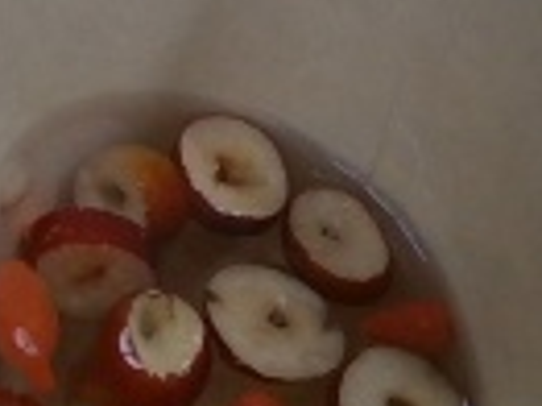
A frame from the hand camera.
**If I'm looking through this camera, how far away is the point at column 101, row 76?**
11.9 cm.

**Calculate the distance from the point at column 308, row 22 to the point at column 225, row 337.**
4.6 cm.

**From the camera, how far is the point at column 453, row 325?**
12.0 cm.

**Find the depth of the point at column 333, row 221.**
12.6 cm.

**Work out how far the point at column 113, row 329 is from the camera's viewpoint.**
9.8 cm.

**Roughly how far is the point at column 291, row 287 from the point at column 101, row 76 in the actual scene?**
3.7 cm.

